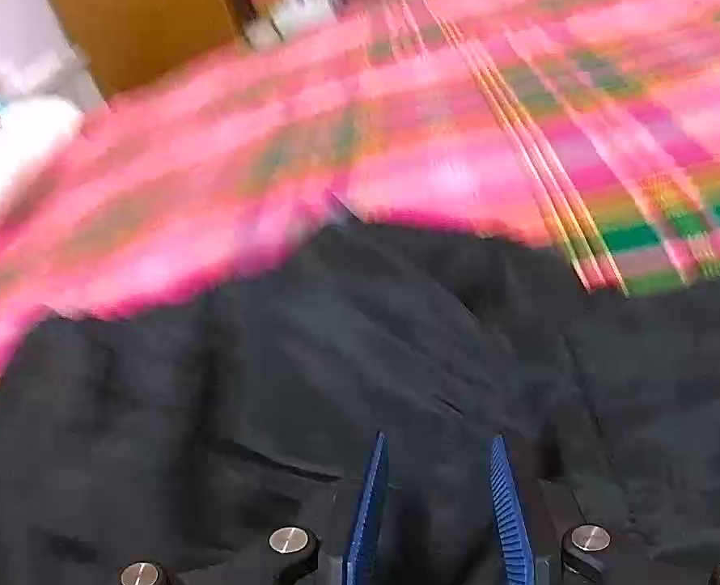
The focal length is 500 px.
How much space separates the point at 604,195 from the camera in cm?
30.4

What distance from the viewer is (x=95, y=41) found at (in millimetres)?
1956

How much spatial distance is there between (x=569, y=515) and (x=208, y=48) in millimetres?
2424

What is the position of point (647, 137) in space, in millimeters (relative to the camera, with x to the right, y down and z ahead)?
(220, -127, 330)

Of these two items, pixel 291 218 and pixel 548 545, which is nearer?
pixel 548 545

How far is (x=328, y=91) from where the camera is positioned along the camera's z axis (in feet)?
2.029

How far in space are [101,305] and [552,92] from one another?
48.2cm

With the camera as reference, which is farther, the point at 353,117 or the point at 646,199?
the point at 353,117

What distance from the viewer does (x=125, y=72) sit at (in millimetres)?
2083

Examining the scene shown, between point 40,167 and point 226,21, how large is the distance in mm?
1459

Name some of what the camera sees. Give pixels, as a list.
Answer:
- coat (361, 361)

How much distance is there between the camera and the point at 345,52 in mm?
734

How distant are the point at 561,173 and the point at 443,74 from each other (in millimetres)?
269

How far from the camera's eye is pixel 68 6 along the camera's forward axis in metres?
1.806

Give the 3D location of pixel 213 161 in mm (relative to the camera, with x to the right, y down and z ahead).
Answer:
(-184, -161, 584)

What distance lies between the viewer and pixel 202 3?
1901 mm

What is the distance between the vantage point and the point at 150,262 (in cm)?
45.9
